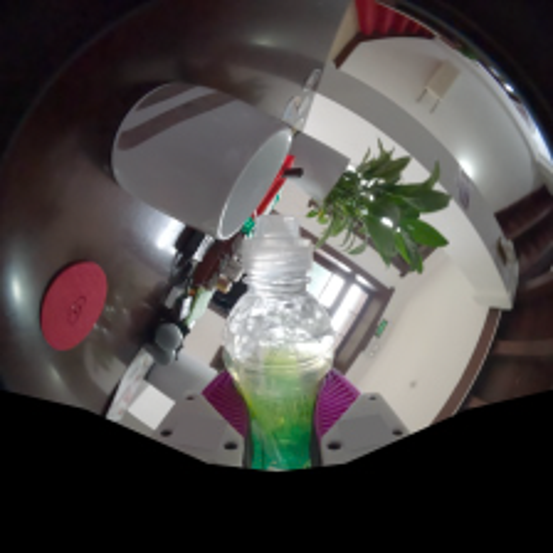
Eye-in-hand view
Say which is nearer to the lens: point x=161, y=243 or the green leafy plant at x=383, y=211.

point x=161, y=243

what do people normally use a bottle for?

it's for holding and pouring liquids.

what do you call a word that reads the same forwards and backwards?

a palindrome

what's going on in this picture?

a fisheye view shows a gripper around a clear bottle of green liquid, with a big pale cylindrical container, a red disc and a leafy plant nearby.

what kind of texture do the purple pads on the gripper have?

ridged, with lots of parallel lines

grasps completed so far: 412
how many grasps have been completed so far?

412 grasps have been completed so far.

